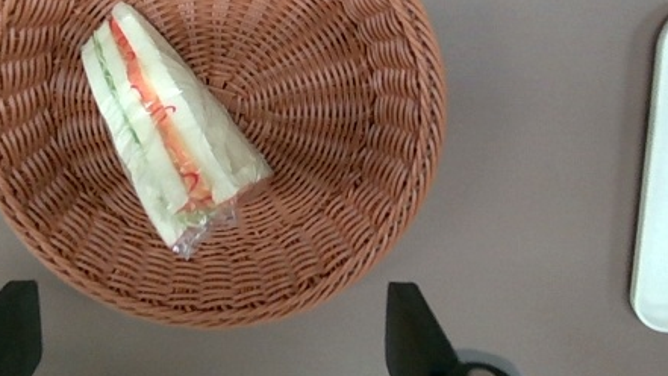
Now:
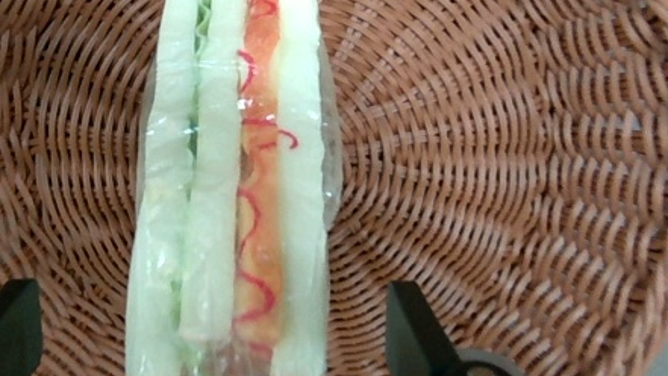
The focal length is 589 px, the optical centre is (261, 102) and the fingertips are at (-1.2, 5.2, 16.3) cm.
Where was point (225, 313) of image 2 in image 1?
[183, 193]
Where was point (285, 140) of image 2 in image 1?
[169, 110]
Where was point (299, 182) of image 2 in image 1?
[184, 123]
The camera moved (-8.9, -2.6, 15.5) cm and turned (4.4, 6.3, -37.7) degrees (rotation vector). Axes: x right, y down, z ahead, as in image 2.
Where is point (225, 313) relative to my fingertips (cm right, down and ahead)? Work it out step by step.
Same point in image 1: (183, 193)
Lens distortion: small
Corrected for the turn = (183, 193) rotated by (-4.4, -6.3, 37.7) degrees = (63, 149)
Shift in y = 149 - 313 = -164 px
Pixels from centre = 149 - 102 = 47 px
Depth = (focal length * move down - pixels from centre * move ahead) / shift = (589 * (-2.6) - 47 * 15.5) / (-164) = (-1531.4 - 728.5) / (-164) = -2259.9 / (-164) = 13.8 cm
Right of the camera = (x - centre x) * depth / focal length = (225 - 261) * 13.8 / 589 = -0.8 cm
Down from the camera = (y - centre y) * depth / focal length = (313 - 102) * 13.8 / 589 = 4.9 cm
Offset = (right, down, depth) - fingertips = (-0.8, 4.9, 13.8) - (-1.2, 5.2, 16.3) = (0.4, -0.3, -2.5) cm
Between the fingers? yes
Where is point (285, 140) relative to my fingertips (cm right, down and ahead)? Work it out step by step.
Same point in image 1: (169, 110)
Lens distortion: small
Corrected for the turn = (169, 110) rotated by (-4.4, -6.3, 37.7) degrees = (106, 73)
Shift in x = 106 - 285 = -179 px
Pixels from centre = 106 - 261 = -155 px
Depth = (focal length * move right - pixels from centre * move ahead) / shift = (589 * (-8.9) - (-155) * 15.5) / (-179) = (-5242.1 - (-2402.5)) / (-179) = -2839.6 / (-179) = 15.9 cm
Right of the camera = (x - centre x) * depth / focal length = (285 - 261) * 15.9 / 589 = 0.6 cm
Down from the camera = (y - centre y) * depth / focal length = (140 - 102) * 15.9 / 589 = 1.0 cm
Offset = (right, down, depth) - fingertips = (0.6, 1.0, 15.9) - (-1.2, 5.2, 16.3) = (1.8, -4.2, -0.4) cm
Between the fingers? no
